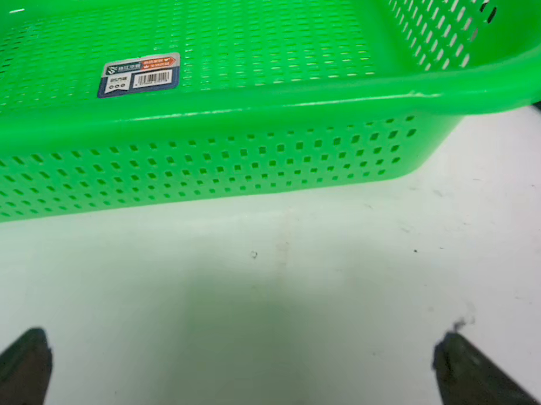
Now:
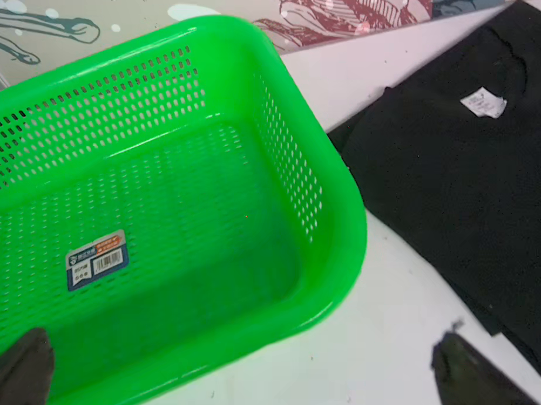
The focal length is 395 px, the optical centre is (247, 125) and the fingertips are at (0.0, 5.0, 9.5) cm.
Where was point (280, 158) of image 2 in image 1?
out of view
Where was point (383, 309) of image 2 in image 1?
out of view
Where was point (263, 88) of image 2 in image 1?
out of view
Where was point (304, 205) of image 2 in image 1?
[444, 44]
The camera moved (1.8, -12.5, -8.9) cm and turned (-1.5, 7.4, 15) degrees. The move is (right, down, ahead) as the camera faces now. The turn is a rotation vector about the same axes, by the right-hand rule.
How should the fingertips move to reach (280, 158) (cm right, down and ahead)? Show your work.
Match in image 1: out of view, so can't triangulate
Estimated depth ≈ 33.2 cm
Right of the camera ≈ 2.8 cm
Down from the camera ≈ 2.6 cm
Offset = (right, down, depth) − fingertips = (2.8, 2.6, 33.2) − (0.0, 5.0, 9.5) = (2.8, -2.4, 23.7) cm
Between the fingers? no
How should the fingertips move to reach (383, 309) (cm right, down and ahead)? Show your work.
Match in image 1: out of view, so can't triangulate
Estimated depth ≈ 28.7 cm
Right of the camera ≈ 9.9 cm
Down from the camera ≈ 12.6 cm
Offset = (right, down, depth) − fingertips = (9.9, 12.6, 28.7) − (0.0, 5.0, 9.5) = (9.9, 7.6, 19.2) cm
Between the fingers? no
